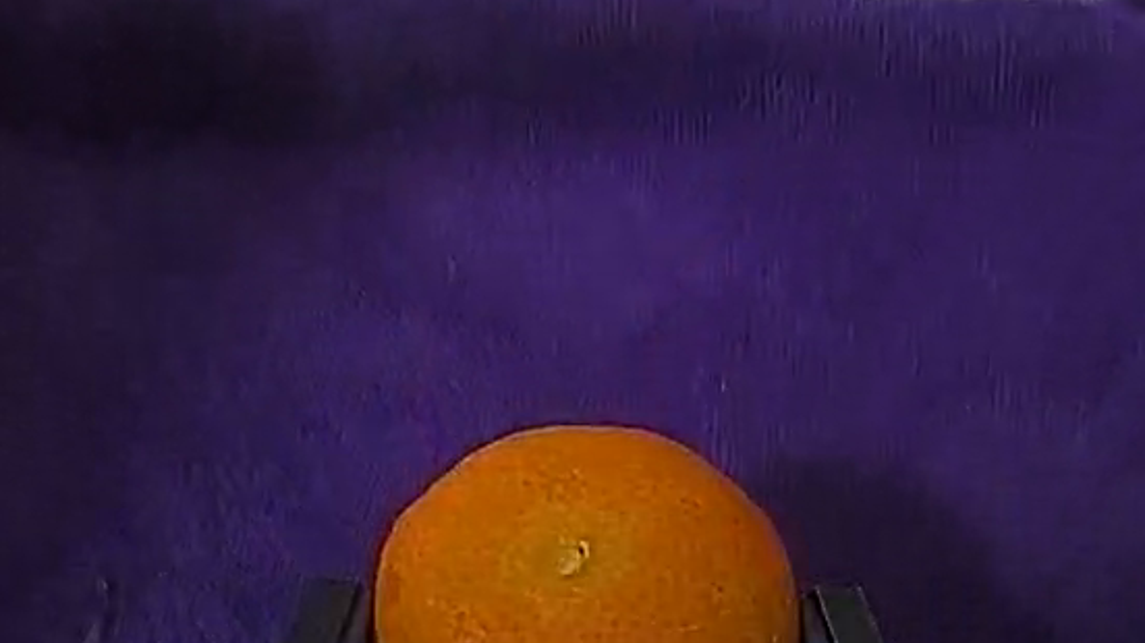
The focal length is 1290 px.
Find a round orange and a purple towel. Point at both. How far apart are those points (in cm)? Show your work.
Round orange: pixel (588, 619), depth ≈ 10.5 cm
Purple towel: pixel (1, 318), depth ≈ 18.6 cm
Gap across the image ≈ 9.4 cm
Depth gap = 18.6 - 10.5 = 8.1 cm
Straight-line distance = √(gap across the image² + depth gap²) = √(9.4² + 8.1²) = 12.4 cm
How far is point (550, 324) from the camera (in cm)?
17.9
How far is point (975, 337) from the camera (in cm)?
16.5
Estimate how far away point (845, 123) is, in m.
0.180
